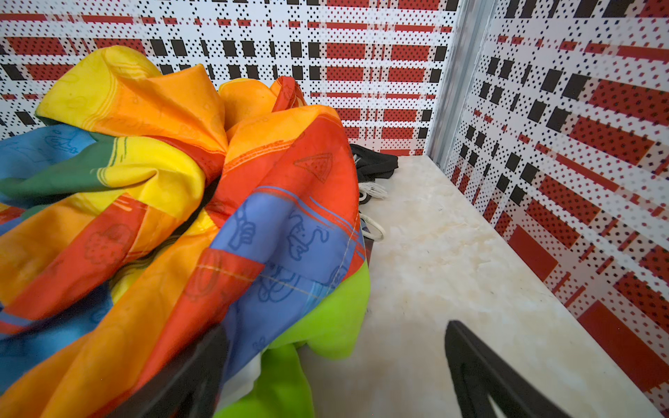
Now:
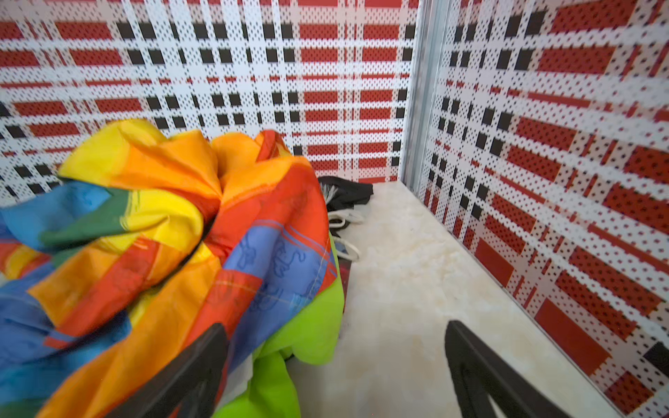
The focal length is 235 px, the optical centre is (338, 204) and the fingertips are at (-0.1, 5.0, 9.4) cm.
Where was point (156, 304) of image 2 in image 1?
[138, 286]
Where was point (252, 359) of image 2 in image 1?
[259, 358]
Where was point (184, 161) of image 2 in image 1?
[182, 104]
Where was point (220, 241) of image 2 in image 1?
[225, 209]
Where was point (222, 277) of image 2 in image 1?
[207, 259]
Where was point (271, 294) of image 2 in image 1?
[285, 282]
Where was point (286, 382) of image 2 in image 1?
[300, 381]
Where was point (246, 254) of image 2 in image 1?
[242, 230]
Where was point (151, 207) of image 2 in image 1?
[140, 159]
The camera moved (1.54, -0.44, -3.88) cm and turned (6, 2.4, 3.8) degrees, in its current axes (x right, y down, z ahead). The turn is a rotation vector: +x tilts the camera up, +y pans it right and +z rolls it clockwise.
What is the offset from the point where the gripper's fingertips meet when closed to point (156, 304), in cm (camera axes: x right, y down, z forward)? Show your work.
Same point in image 1: (138, 286)
Lens distortion: small
With the camera's turn undone = (138, 286) rotated by (-6, -2.4, -3.8) degrees = (117, 333)
Disparity in x = 117 - 156 = -39 px
Pixels from centre = 117 - 338 = -221 px
Depth = (focal length · move right - pixels from centre · move ahead) / disparity = (235 · 1.54 - (-221) · (-3.88)) / (-39) = (361.9 - 857.48) / (-39) = -495.58 / (-39) = 12.7 cm
Right of the camera ≈ -9.9 cm
Down from the camera ≈ 5.1 cm
From the fingertips = (right, down, depth) - fingertips = (-9.9, 5.1, 12.7) - (-0.1, 5.0, 9.4) = (-9.8, 0.1, 3.3) cm
Between the fingers? no
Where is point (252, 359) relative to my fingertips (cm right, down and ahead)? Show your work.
Same point in image 1: (259, 358)
Lens distortion: small
With the camera's turn undone = (259, 358) rotated by (-6, -2.4, -3.8) degrees = (253, 405)
Disparity in y = 405 - 359 = 46 px
Pixels from centre = 405 - 204 = 201 px
Depth = (focal length · move down - pixels from centre · move ahead) / disparity = (235 · (-0.44) - 201 · (-3.88)) / 46 = (-103.4 - (-779.88)) / 46 = 676.48 / 46 = 14.7 cm
Right of the camera ≈ -5.4 cm
Down from the camera ≈ 9.1 cm
From the fingertips = (right, down, depth) - fingertips = (-5.4, 9.1, 14.7) - (-0.1, 5.0, 9.4) = (-5.3, 4.1, 5.3) cm
Between the fingers? no
